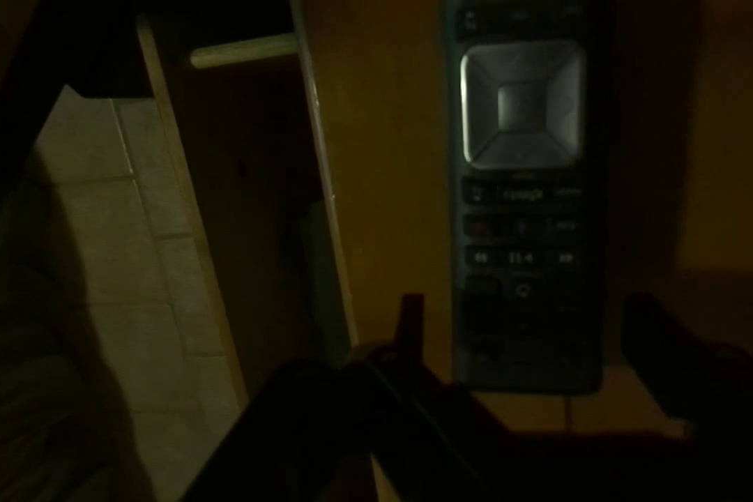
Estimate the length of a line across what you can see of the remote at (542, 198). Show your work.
Real size ≈ 3.8 cm
Endpoints: (451, 200), (596, 197)
Size in the image = sqrt((596 - 451)^2 + (200 - 197)^2) = 145 px
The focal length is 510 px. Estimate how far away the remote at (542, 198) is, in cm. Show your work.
Distance = focal length * real size / size in the image = 510 * 3.8 / 145 = 13.4 cm
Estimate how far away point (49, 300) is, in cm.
132.1
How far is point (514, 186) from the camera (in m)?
0.14
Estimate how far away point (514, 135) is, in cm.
13.4
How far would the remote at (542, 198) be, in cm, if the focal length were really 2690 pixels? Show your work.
Distance = focal length * real size / size in the image = 2690 * 3.8 / 145 = 70.5 cm
